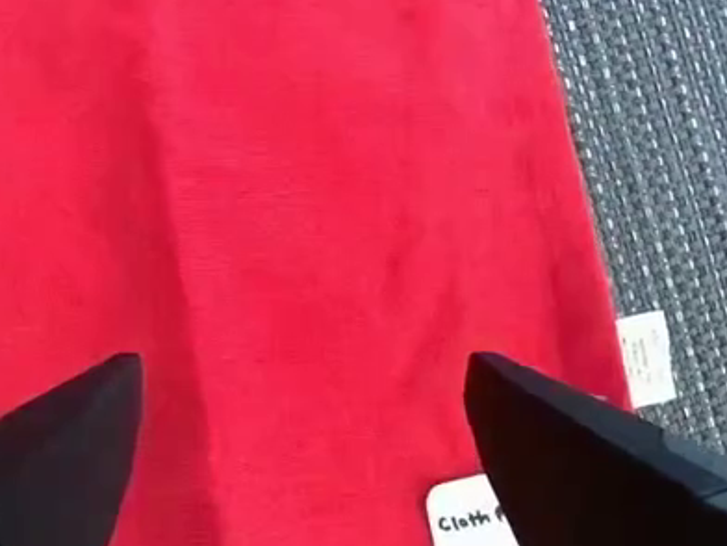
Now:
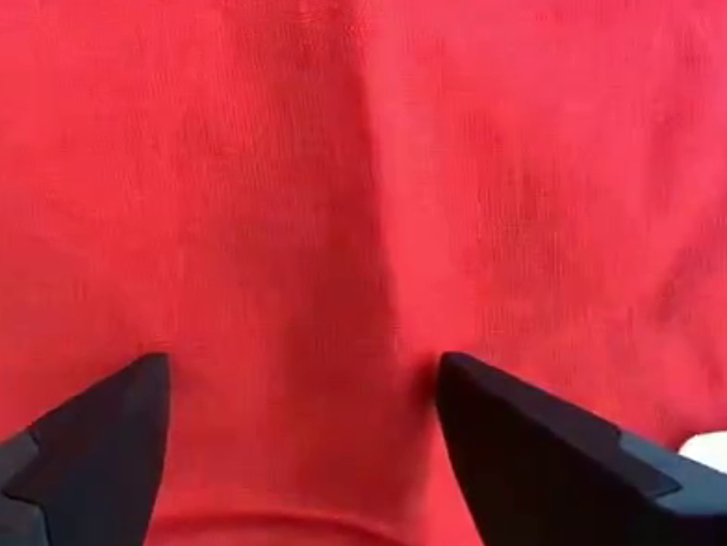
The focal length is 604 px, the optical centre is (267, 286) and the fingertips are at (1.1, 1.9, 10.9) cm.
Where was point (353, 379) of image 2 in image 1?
[178, 463]
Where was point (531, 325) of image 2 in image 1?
[314, 409]
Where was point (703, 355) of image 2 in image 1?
[438, 428]
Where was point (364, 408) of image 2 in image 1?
[188, 484]
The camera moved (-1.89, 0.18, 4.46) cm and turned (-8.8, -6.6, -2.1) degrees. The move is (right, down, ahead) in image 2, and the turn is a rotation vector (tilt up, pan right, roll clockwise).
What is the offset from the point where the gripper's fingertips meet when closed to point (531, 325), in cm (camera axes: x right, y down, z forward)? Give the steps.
Match in image 1: (314, 409)
Lens distortion: small
With the camera's turn undone = (314, 409) rotated by (8.8, 6.6, 2.1) degrees = (381, 319)
Shift in x = 381 − 531 = -150 px
Pixels from centre = 381 − 267 = 114 px
Depth = (focal length × move right − pixels from centre × move ahead) / shift = (604 × (-1.89) − 114 × 4.46) / (-150) = (-1141.56 − 508.44) / (-150) = -1650 / (-150) = 11.0 cm
Right of the camera = (x − centre x) × depth / focal length = (531 − 267) × 11.0 / 604 = 4.8 cm
Down from the camera = (y − centre y) × depth / focal length = (325 − 286) × 11.0 / 604 = 0.7 cm
Offset = (right, down, depth) − fingertips = (4.8, 0.7, 11.0) − (1.1, 1.9, 10.9) = (3.7, -1.2, 0.1) cm
Between the fingers? maybe
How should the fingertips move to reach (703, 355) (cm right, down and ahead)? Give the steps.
Match in image 1: (438, 428)
Lens distortion: small
With the camera's turn undone = (438, 428) rotated by (8.8, 6.6, 2.1) degrees = (507, 344)
Shift in x = 507 − 703 = -196 px
Pixels from centre = 507 − 267 = 240 px
Depth = (focal length × move right − pixels from centre × move ahead) / shift = (604 × (-1.89) − 240 × 4.46) / (-196) = (-1141.56 − 1070.4) / (-196) = -2211.96 / (-196) = 11.3 cm
Right of the camera = (x − centre x) × depth / focal length = (703 − 267) × 11.3 / 604 = 8.2 cm
Down from the camera = (y − centre y) × depth / focal length = (355 − 286) × 11.3 / 604 = 1.3 cm
Offset = (right, down, depth) − fingertips = (8.2, 1.3, 11.3) − (1.1, 1.9, 10.9) = (7.1, -0.6, 0.4) cm
Between the fingers? no
